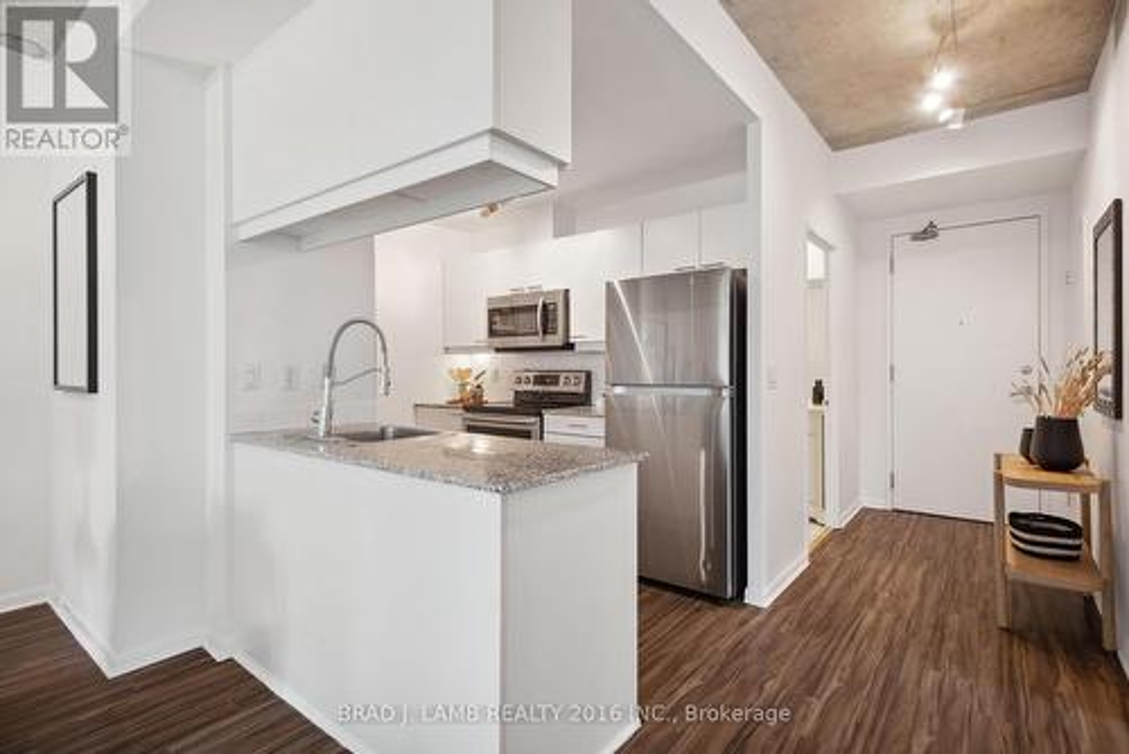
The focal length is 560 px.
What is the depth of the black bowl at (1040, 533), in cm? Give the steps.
Edge pixels: (1008, 531), (1083, 540)
Actual span ≈ 34.4 cm
Span in pixels = sqrt((1083 - 1008)^2 + (540 - 531)^2) = 76 px
Distance from the camera = focal length * actual span / span in pixels = 560 * 34.4 / 76 = 253.5 cm
